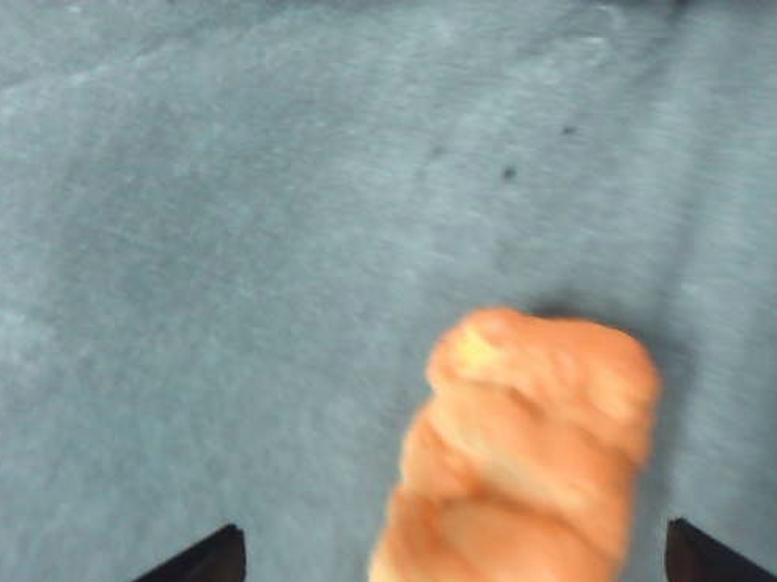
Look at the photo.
Along the camera's viewing axis, the bread is 15.1 cm out.
I need to move sideways to line up with the bread, and the move is 1.0 cm right.
